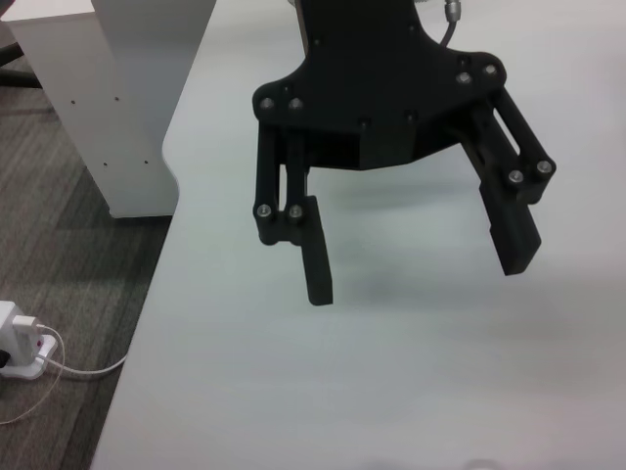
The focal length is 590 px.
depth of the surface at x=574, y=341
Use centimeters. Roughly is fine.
Its depth is about 26cm.

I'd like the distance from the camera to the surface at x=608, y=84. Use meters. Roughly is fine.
Roughly 0.39m.

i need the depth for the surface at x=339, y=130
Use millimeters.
Its depth is about 211mm.

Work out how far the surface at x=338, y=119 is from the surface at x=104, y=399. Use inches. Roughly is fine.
That's roughly 48in.

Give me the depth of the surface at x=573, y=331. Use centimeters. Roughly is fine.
Estimated at 26cm.

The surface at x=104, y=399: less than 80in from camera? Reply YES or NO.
YES.

